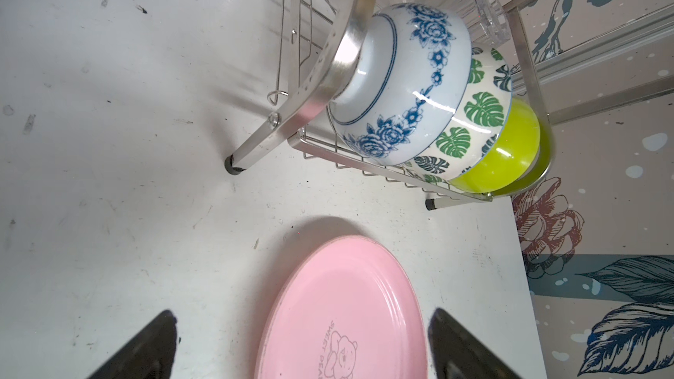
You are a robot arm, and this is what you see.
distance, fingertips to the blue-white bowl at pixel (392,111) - 0.127 meters
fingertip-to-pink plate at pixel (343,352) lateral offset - 0.040 meters to the right
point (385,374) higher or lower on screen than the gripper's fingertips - lower
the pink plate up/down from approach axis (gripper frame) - 0.163 meters down
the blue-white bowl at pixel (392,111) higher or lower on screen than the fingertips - higher
